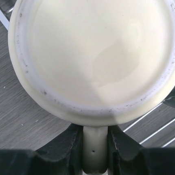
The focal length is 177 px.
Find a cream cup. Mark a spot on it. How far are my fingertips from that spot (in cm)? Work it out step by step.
Where the fingertips would meet: pixel (95, 121), depth ≈ 14.9 cm
Cream cup: pixel (99, 57), depth ≈ 9.5 cm
Forward = object depth - fingertip depth = 9.5 - 14.9 = -5.4 cm
Right of the fingertips ≈ 0.3 cm
Down from the fingertips ≈ -4.1 cm
Straight-line distance = √(forward² + right² + down²) = √((-5.4)² + 0.3² + (-4.1)²) = 6.8 cm
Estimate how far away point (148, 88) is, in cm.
9.5
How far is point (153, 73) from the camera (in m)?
0.095
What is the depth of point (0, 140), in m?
0.252
